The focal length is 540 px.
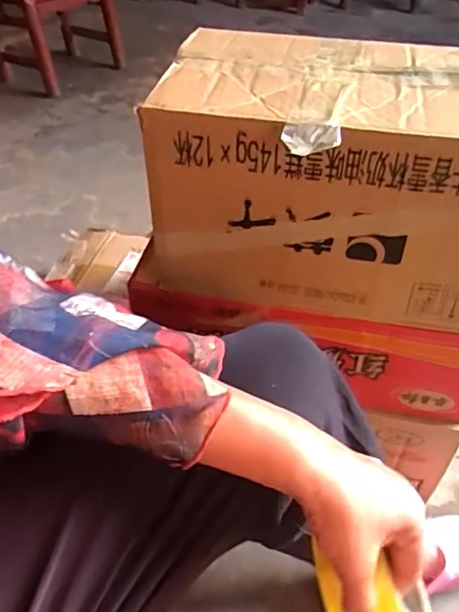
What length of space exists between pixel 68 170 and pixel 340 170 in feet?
3.80

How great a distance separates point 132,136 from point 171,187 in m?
1.12

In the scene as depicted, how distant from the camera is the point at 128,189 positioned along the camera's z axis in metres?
1.33

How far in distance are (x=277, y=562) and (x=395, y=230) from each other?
0.46m

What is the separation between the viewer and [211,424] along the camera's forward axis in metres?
0.30

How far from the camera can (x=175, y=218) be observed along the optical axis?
0.51 meters

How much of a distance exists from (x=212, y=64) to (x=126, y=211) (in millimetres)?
791

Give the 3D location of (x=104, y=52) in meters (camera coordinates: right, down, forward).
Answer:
(-0.455, -0.924, 1.920)

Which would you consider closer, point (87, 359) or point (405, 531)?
point (87, 359)

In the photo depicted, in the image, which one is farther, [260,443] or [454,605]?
[454,605]

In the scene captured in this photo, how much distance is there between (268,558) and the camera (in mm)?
700

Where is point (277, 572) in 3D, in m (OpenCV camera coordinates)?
(0.060, 0.328, 0.692)

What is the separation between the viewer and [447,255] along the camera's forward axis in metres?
0.46

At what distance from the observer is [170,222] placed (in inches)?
20.05

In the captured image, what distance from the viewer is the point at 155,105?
43.7 cm

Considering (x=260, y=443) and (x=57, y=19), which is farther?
(x=57, y=19)

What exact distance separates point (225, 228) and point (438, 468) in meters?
0.41

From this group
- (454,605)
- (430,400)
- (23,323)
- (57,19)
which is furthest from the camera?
(57,19)

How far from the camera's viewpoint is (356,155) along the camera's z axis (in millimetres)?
422

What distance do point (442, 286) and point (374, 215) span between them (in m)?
0.10

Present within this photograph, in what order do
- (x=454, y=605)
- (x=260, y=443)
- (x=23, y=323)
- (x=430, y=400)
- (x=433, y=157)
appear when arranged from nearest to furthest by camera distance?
(x=23, y=323) → (x=260, y=443) → (x=433, y=157) → (x=430, y=400) → (x=454, y=605)

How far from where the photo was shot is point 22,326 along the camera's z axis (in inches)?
10.88

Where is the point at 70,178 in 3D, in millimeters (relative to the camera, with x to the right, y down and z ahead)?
(-416, -337, 1407)
